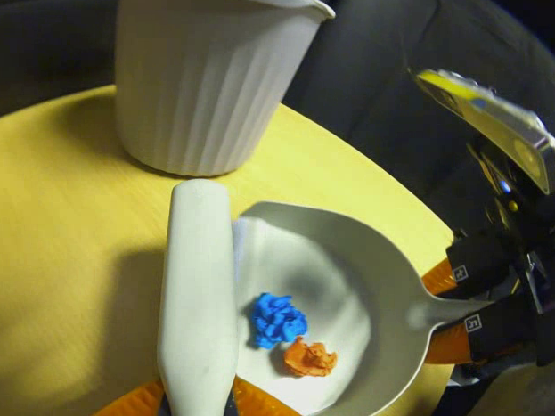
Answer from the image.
How far away from the viewer does the surface at [274, 83] sit? Reply in plain English.
That's 0.262 m.
how far between the surface at [310, 285] and the surface at [5, 338]
Reply in plain English.
~0.276 m
Say how far the surface at [226, 141] is from the surface at [50, 304]. Reply in plain English.
Somewhere around 0.256 m.
Does the surface at [259, 119] appear deeper in the image than the surface at [262, 290]?
Yes
Which of the surface at [226, 141] or the surface at [50, 304] is the shorter distance from the camera? Reply in plain English.
Closer: the surface at [50, 304]
